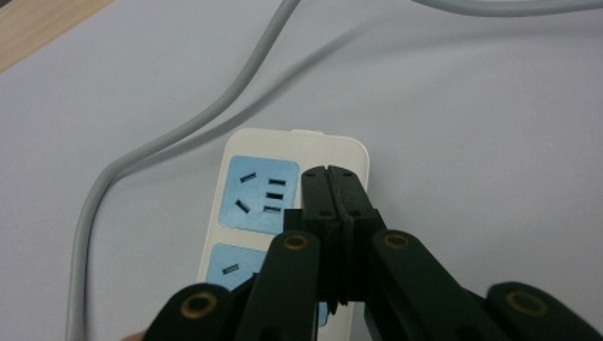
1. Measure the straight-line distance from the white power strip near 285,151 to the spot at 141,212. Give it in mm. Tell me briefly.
I get 102 mm.
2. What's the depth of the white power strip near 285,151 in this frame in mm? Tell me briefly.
The white power strip near 285,151 sits about 147 mm away.
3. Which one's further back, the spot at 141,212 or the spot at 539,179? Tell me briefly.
The spot at 141,212, by depth.
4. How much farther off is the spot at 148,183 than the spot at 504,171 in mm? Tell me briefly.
The spot at 148,183 is farther by 34 mm.
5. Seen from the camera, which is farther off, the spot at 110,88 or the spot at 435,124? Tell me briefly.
The spot at 110,88 lies farther out.
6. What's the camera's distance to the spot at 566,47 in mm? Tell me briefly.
It's roughly 164 mm from the lens.
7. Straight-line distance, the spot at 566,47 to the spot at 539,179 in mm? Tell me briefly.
Around 76 mm, point to point.
